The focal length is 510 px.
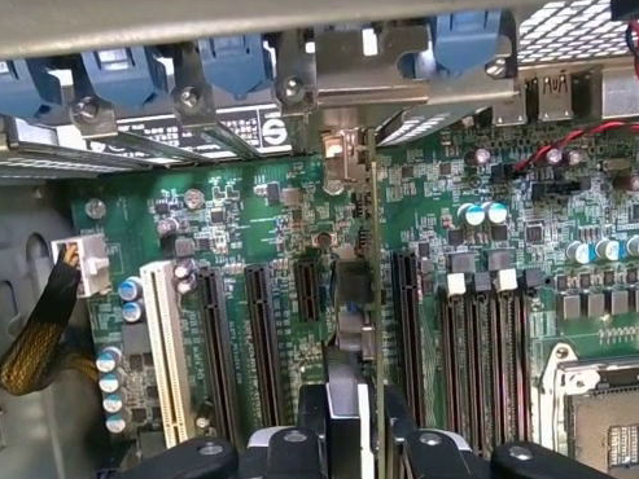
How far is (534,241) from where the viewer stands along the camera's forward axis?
21.8 cm

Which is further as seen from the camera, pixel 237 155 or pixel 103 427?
pixel 103 427

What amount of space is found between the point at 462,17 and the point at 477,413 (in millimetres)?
182

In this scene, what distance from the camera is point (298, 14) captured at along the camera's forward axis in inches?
2.43

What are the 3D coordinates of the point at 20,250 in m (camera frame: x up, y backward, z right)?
(-0.004, -0.184, -0.110)

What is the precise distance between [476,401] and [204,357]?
12.0 cm

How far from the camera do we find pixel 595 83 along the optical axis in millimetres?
189

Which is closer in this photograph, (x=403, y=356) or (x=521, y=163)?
(x=521, y=163)

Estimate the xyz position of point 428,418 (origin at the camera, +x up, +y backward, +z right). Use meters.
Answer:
(-0.080, -0.223, 0.048)

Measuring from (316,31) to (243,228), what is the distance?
0.407 feet

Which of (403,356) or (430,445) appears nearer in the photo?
(430,445)

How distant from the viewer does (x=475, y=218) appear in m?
0.208

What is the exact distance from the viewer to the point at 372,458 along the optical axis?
0.128 metres

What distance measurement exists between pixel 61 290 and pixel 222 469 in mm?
94

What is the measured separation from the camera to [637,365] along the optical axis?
0.708 feet

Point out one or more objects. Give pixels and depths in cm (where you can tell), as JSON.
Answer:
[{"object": "gpu", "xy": [350, 325]}, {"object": "blue retention clips", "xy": [237, 58], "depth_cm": 8.9}]

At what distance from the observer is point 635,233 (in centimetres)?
21.9

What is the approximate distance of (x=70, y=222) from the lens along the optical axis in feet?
0.736
